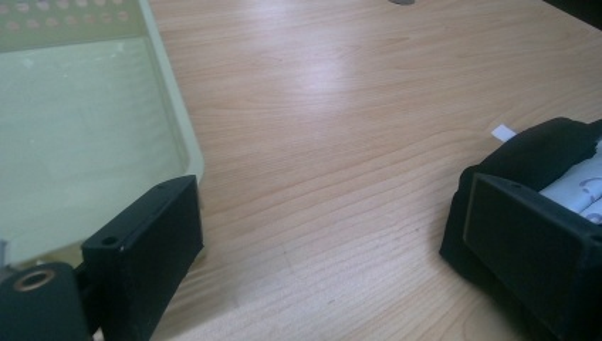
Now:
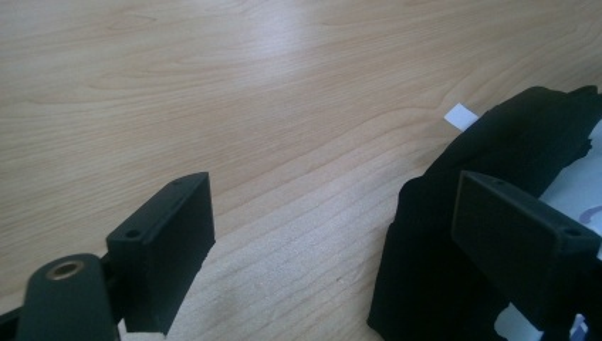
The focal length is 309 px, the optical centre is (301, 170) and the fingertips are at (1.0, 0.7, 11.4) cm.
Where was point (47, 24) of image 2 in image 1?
[215, 61]
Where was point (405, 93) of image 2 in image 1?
[459, 118]
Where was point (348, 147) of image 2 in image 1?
[420, 151]
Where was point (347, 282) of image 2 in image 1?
[422, 231]
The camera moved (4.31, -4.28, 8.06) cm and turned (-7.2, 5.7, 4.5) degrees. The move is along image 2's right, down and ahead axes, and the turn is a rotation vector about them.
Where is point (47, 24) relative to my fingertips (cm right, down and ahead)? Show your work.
In image 1: (215, 61)
Lens distortion: small
With the camera's turn undone = (215, 61) rotated by (7.2, -5.7, -4.5) degrees = (164, 19)
Disparity in x = 164 - 47 = 117 px
Pixels from centre = 164 - 301 = -137 px
Depth = (focal length * move right - pixels from centre * move ahead) / disparity = (309 * 4.31 - (-137) * 8.06) / 117 = (1331.79 - (-1104.22)) / 117 = 2436.01 / 117 = 20.8 cm
Right of the camera = (x - centre x) * depth / focal length = (47 - 301) * 20.8 / 309 = -17.1 cm
Down from the camera = (y - centre y) * depth / focal length = (24 - 170) * 20.8 / 309 = -9.8 cm
From the fingertips = (right, down, depth) - fingertips = (-17.1, -9.8, 20.8) - (1.0, 0.7, 11.4) = (-18.1, -10.5, 9.4) cm
Is that point where the fingertips would close? no
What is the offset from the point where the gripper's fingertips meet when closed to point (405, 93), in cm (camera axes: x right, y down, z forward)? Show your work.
In image 1: (459, 118)
Lens distortion: small
With the camera's turn undone = (459, 118) rotated by (7.2, -5.7, -4.5) degrees = (420, 69)
Disparity in y = 69 - 93 = -24 px
Pixels from centre = 69 - 170 = -101 px
Depth = (focal length * move down - pixels from centre * move ahead) / disparity = (309 * (-4.28) - (-101) * 8.06) / (-24) = (-1322.52 - (-814.06)) / (-24) = -508.46 / (-24) = 21.2 cm
Right of the camera = (x - centre x) * depth / focal length = (405 - 301) * 21.2 / 309 = 7.1 cm
Down from the camera = (y - centre y) * depth / focal length = (93 - 170) * 21.2 / 309 = -5.3 cm
From the fingertips = (right, down, depth) - fingertips = (7.1, -5.3, 21.2) - (1.0, 0.7, 11.4) = (6.1, -6.0, 9.8) cm
Is that point where the fingertips would close? no
